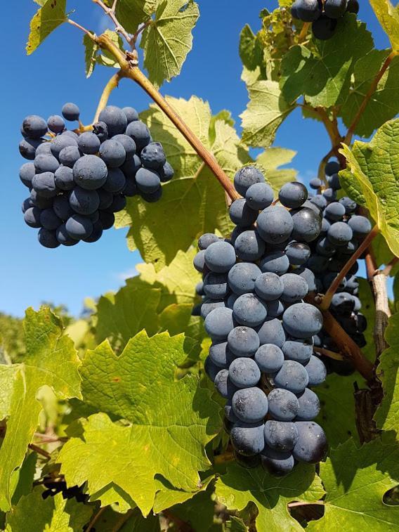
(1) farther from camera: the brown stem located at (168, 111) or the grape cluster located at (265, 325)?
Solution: the brown stem
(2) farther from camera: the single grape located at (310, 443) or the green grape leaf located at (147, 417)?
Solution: the green grape leaf
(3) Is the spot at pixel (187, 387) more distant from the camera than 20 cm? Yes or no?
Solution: yes
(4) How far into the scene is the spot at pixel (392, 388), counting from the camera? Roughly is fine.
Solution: approx. 28 cm
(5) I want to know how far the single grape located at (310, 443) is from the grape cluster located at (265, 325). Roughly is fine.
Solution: approx. 5 cm
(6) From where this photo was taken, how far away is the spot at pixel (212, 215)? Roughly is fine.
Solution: approx. 41 cm
